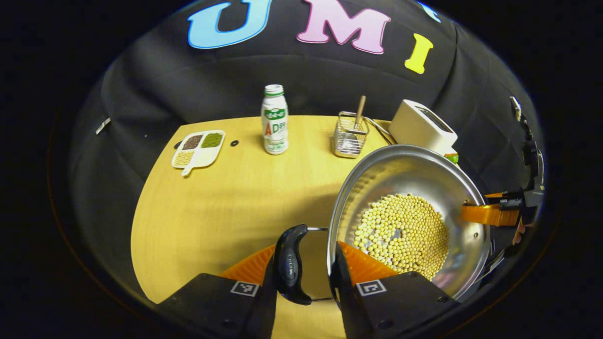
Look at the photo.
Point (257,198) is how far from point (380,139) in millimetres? ~452 millimetres
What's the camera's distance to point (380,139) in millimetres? ~503 millimetres
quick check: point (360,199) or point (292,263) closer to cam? point (292,263)
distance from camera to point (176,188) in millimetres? ~320 millimetres
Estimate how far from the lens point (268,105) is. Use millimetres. ~311 millimetres
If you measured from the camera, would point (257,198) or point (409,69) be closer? point (257,198)
